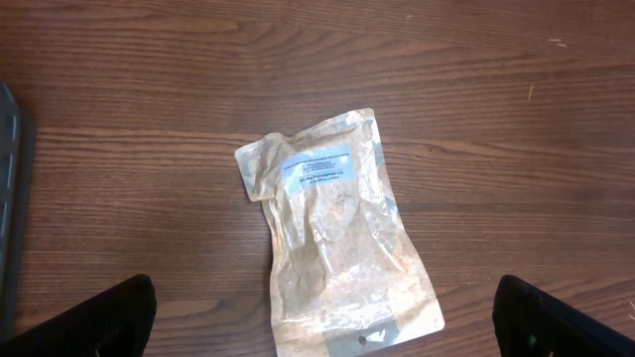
Q1. The distance from the gripper fingertips to the bag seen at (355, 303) is what? In cm, please.
A1. 22.1 cm

Q2. How far in the gripper's pointing direction does the label lie beyond the fingertips? In cm, please.
A2. 20.9 cm

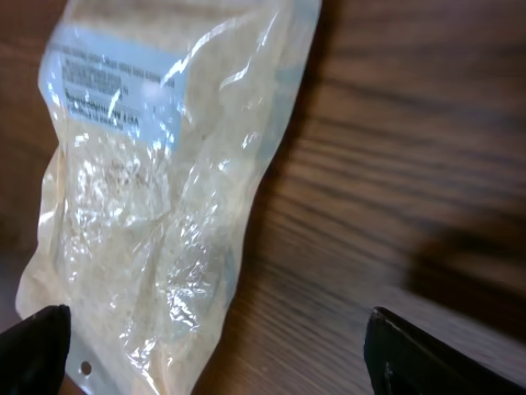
Q3. The distance from the gripper fingertips to the label seen at (111, 78) is what? In cm, please.
A3. 10.3 cm

Q4. How far in the gripper's pointing direction does the bag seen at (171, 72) lie beyond the fingertips? In cm, please.
A4. 5.9 cm

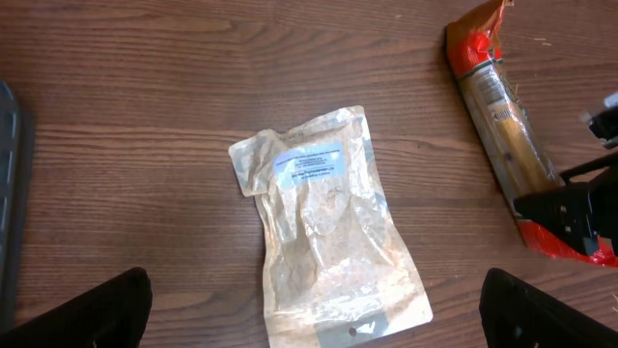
Q5. The distance from the gripper fingertips to the black barcode seen at (488, 80) is what? In cm, please.
A5. 34.3 cm

Q6. How far in the gripper's pointing direction does the label seen at (312, 162) lie beyond the fingertips? In cm, please.
A6. 21.0 cm

